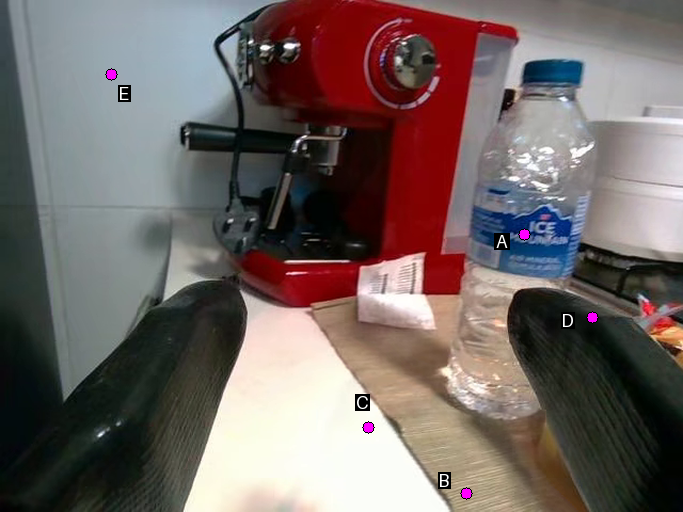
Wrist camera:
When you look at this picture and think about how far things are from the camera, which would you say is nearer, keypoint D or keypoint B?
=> keypoint D
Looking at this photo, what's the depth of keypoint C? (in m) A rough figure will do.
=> 0.26 metres
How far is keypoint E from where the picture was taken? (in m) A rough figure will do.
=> 0.49 metres
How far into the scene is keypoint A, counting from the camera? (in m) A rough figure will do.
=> 0.23 metres
